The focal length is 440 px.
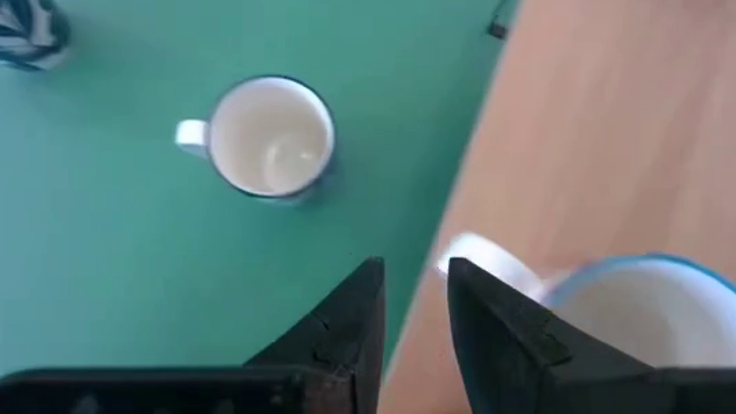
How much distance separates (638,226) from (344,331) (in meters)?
0.224

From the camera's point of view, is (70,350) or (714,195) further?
(70,350)

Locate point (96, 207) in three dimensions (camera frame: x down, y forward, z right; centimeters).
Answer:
(0.1, 38.6, -23.7)

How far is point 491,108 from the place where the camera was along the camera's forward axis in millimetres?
247

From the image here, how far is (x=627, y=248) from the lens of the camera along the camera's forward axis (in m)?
0.234

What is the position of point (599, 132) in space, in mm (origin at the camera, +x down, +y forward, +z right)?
(-41, 238, 127)

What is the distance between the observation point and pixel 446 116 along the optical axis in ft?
1.305

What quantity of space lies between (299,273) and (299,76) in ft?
0.578

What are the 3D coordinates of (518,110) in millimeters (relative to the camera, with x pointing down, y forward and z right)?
(-54, 244, 84)

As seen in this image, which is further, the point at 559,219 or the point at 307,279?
the point at 307,279

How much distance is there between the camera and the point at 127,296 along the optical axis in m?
0.378

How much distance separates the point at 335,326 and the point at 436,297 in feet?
0.563

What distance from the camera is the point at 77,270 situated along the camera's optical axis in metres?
0.380

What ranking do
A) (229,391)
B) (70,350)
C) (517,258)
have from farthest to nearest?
(70,350), (517,258), (229,391)

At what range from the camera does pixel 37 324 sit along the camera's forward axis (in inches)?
14.73

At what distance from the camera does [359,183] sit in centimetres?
39.0

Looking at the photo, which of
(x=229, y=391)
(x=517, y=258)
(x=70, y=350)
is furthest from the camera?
(x=70, y=350)

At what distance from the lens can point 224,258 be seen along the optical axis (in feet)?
1.252

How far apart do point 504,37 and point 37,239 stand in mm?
453

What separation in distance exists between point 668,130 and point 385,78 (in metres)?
0.234

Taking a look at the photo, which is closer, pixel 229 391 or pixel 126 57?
pixel 229 391

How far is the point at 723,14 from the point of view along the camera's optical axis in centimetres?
25.1

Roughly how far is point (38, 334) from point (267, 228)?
8.22 inches
